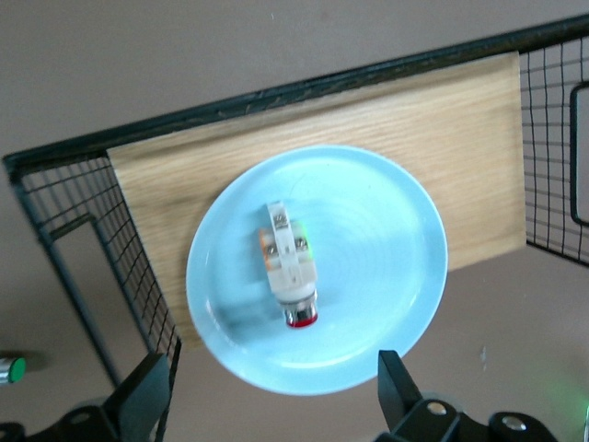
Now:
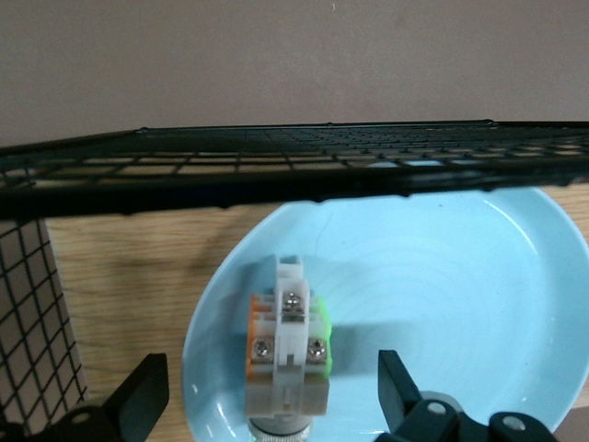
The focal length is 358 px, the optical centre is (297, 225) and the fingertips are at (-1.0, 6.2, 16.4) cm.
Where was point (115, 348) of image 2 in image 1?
[173, 261]
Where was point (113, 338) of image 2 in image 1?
[171, 254]
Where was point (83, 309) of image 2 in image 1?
[149, 238]
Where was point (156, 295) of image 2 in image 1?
[191, 220]
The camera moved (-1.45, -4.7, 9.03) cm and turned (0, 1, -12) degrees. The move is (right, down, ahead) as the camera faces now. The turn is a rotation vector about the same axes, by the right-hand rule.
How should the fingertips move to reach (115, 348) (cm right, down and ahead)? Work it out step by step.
Same point in image 1: (173, 261)
Lens distortion: small
With the camera's turn undone = (173, 261) rotated by (0, -1, 12) degrees = (161, 234)
Shift in y = 234 - 348 = -114 px
Pixels from centre = 234 - 225 = 9 px
Depth = (focal length * move down - pixels from centre * move ahead) / shift = (358 * (-4.7) - 9 * 9.03) / (-114) = (-1682.6 - 81.27) / (-114) = -1763.87 / (-114) = 15.5 cm
Right of the camera = (x - centre x) * depth / focal length = (115 - 297) * 15.5 / 358 = -7.9 cm
Down from the camera = (y - centre y) * depth / focal length = (348 - 225) * 15.5 / 358 = 5.3 cm
Offset = (right, down, depth) - fingertips = (-7.9, 5.3, 15.5) - (-1.0, 6.2, 16.4) = (-6.9, -0.9, -0.9) cm
Would closing now pinch that exact spot? no
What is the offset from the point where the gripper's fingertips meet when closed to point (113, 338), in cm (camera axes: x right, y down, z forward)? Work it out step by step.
Same point in image 1: (171, 254)
Lens distortion: small
With the camera's turn undone = (171, 254) rotated by (0, -1, 12) degrees = (161, 227)
Shift in y = 227 - 338 = -111 px
Pixels from centre = 227 - 225 = 2 px
Depth = (focal length * move down - pixels from centre * move ahead) / shift = (358 * (-4.7) - 2 * 9.03) / (-111) = (-1682.6 - 18.06) / (-111) = -1700.66 / (-111) = 15.3 cm
Right of the camera = (x - centre x) * depth / focal length = (113 - 297) * 15.3 / 358 = -7.9 cm
Down from the camera = (y - centre y) * depth / focal length = (338 - 225) * 15.3 / 358 = 4.8 cm
Offset = (right, down, depth) - fingertips = (-7.9, 4.8, 15.3) - (-1.0, 6.2, 16.4) = (-6.9, -1.4, -1.1) cm
Would closing now pinch that exact spot? no
